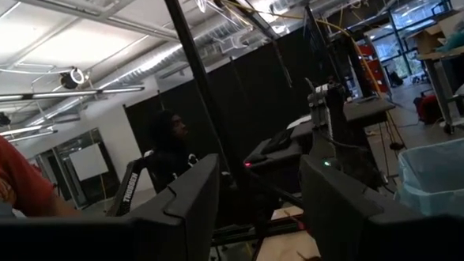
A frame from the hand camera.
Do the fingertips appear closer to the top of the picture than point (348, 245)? yes
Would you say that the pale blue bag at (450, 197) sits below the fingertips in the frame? yes
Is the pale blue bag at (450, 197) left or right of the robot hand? right
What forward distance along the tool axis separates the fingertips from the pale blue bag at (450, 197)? 7.3 inches
